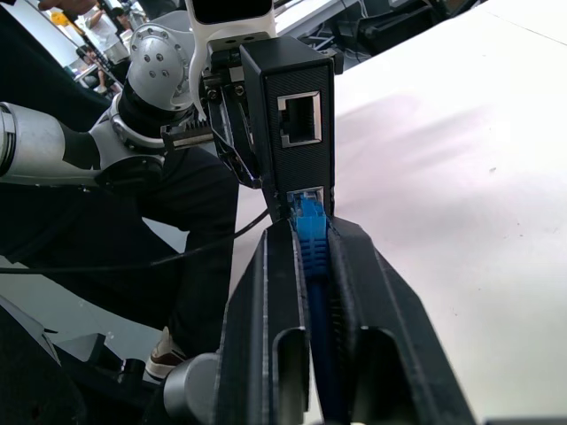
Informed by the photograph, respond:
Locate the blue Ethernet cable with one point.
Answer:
[312, 257]

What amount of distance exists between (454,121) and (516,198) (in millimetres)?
128

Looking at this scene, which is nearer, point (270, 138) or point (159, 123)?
point (270, 138)

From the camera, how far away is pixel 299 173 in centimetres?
10.8

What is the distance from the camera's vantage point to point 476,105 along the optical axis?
13.61 inches

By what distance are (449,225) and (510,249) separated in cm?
4.5

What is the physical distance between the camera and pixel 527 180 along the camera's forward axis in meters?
0.253

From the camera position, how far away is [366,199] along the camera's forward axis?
1.071 ft

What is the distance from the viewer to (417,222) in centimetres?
27.8

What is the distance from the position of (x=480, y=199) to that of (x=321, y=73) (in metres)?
0.221

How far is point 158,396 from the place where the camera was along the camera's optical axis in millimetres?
442

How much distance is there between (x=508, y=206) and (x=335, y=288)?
0.233 meters

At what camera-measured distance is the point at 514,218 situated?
0.237 m

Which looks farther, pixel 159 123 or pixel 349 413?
pixel 159 123

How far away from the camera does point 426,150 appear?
13.17 inches

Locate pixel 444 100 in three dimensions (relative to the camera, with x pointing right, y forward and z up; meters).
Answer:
(0.181, 0.379, 0.123)

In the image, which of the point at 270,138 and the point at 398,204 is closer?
the point at 270,138

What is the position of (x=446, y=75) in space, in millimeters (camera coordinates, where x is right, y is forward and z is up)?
(201, 414, 164)
